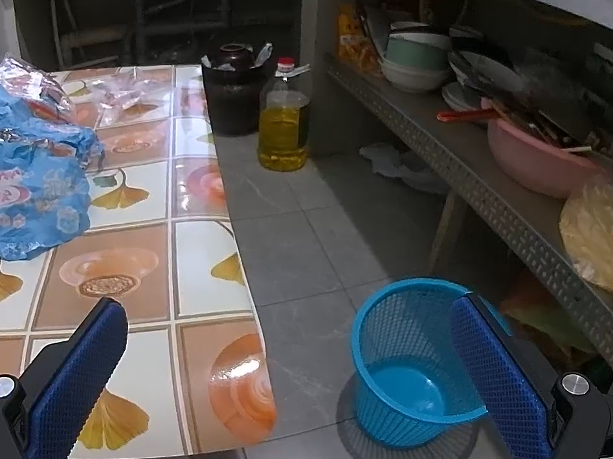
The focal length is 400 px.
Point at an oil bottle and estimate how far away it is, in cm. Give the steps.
Position in the image: (282, 101)
Edges: (281, 171), (286, 58)
Span in pixels = sqrt((286 - 281)^2 + (171 - 58)^2) = 113 px
Actual span ≈ 35.6 cm
Distance from the camera = focal length * actual span / span in pixels = 400 * 35.6 / 113 = 126.0 cm
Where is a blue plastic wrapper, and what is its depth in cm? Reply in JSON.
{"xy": [9, 174], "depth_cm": 27.9}
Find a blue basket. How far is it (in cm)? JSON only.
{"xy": [415, 390], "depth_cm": 64.0}
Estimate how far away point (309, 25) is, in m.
1.124
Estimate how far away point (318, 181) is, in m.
1.226
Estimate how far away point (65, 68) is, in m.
1.522
